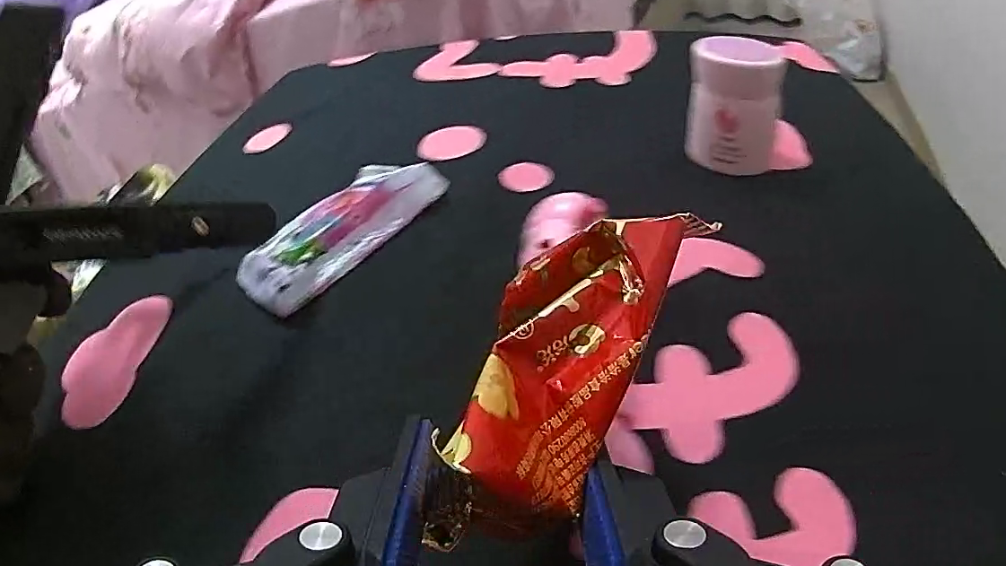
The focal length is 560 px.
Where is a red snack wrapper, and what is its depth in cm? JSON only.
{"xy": [567, 373], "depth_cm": 9.7}
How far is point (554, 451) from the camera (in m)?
0.095
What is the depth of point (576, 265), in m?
0.110
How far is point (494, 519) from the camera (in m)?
0.104
